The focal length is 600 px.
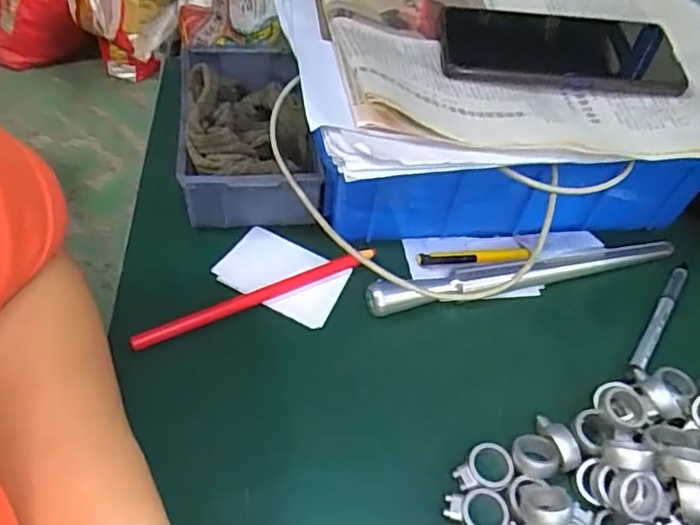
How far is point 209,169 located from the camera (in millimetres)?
389

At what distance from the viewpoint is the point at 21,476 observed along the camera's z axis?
0.739 ft

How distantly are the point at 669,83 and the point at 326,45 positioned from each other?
0.753 feet

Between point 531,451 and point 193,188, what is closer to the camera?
point 531,451

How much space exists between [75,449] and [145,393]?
0.116 m

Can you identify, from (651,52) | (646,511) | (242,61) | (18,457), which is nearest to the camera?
(18,457)

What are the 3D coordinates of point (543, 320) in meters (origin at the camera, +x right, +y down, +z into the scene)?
(0.132, 0.040, 0.407)

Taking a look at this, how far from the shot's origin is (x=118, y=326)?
0.362 m

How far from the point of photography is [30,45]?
1.888m

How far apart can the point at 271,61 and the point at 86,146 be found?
4.417 ft

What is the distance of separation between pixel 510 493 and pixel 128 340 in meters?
0.239

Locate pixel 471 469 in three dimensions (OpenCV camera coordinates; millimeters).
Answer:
(69, 116, 331)

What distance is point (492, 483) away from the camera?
326mm

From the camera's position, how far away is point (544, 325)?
1.327ft

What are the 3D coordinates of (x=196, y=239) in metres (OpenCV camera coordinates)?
(-0.109, -0.016, 0.426)

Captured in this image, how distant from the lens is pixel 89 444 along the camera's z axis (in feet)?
0.781

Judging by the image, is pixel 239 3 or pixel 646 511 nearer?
pixel 646 511

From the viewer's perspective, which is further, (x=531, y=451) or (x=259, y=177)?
(x=259, y=177)

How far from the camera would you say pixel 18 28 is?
189.0 centimetres

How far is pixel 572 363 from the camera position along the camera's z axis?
15.26 inches

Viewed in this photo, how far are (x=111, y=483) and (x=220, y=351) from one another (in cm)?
14.6

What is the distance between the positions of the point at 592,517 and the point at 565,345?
0.377 feet

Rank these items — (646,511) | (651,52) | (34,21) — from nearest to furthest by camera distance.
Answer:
(646,511) < (651,52) < (34,21)
